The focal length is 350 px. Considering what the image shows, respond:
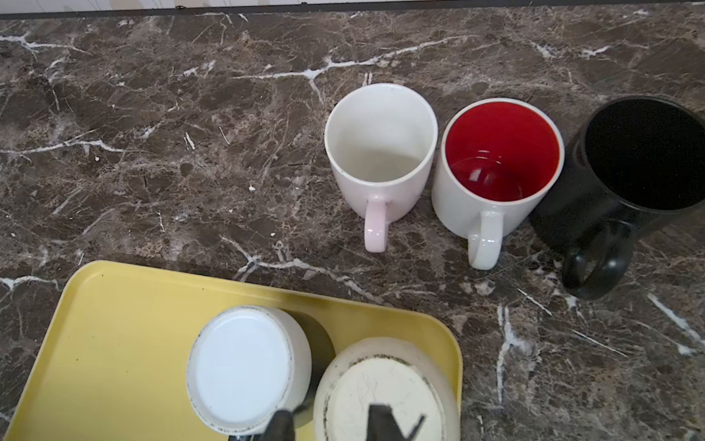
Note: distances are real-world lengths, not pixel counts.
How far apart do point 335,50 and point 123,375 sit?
0.39 m

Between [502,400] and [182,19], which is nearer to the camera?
[502,400]

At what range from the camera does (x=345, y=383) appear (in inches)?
7.90

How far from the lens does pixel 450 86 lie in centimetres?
38.9

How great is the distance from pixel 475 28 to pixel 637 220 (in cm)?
27.7

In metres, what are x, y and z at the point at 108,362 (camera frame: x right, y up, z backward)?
(-0.230, -0.125, -0.313)

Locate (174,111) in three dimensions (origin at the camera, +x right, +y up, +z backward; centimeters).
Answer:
(-21.9, 12.5, -41.9)

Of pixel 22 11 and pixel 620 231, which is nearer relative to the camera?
pixel 620 231

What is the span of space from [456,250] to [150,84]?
0.42m

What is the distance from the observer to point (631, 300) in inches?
11.57

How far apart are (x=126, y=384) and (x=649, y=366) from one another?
0.43 m

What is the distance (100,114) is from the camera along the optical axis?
0.43m

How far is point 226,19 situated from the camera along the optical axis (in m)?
0.47

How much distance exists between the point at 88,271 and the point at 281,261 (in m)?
0.20

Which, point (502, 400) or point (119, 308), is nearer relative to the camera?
point (502, 400)

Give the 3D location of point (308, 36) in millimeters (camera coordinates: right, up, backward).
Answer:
(-56, 215, -438)

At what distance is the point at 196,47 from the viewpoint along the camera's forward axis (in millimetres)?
454

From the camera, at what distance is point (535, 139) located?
0.933ft

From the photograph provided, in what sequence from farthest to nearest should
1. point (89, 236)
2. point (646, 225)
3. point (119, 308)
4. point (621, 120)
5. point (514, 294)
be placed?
point (89, 236) > point (119, 308) > point (514, 294) > point (621, 120) > point (646, 225)

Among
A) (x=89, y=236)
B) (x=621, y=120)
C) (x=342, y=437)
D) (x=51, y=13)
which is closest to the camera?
(x=342, y=437)

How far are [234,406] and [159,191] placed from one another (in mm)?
269

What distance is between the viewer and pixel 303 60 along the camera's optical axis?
42.4cm

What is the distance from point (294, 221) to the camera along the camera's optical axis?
1.145 feet
